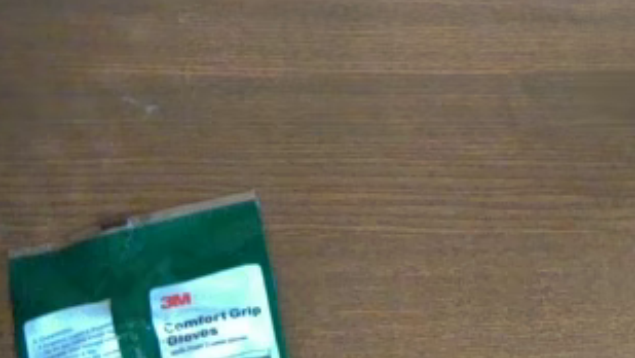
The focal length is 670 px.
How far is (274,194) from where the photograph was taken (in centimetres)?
40.5

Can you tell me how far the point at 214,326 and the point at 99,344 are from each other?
0.061m

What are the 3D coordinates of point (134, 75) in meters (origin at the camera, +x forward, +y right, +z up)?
(0.444, -0.109, 0.062)

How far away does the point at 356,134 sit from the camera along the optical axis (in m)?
0.412

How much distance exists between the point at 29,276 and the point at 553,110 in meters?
0.321

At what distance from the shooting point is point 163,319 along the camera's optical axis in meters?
0.375

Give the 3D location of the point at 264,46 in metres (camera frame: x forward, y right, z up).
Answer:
(0.442, -0.031, 0.082)

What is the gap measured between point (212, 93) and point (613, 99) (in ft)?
0.816

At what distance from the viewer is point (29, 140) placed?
0.436 m

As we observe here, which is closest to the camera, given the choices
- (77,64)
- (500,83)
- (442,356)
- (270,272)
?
(442,356)

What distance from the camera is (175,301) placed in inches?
14.89

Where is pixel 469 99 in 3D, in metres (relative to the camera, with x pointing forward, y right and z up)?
(0.412, 0.095, 0.049)

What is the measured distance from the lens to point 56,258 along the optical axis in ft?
1.331

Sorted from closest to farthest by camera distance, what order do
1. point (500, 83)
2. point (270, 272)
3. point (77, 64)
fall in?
point (270, 272) < point (500, 83) < point (77, 64)

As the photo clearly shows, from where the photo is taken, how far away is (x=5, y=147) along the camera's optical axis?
43.6 cm

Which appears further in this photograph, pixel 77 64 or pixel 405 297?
pixel 77 64

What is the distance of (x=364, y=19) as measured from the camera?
440 millimetres

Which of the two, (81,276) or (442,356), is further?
(81,276)

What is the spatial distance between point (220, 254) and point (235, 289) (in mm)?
24

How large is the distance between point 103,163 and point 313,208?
0.127 metres

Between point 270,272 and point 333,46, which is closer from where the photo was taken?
point 270,272

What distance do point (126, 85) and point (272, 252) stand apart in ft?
0.462

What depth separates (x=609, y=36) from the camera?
41.6 cm
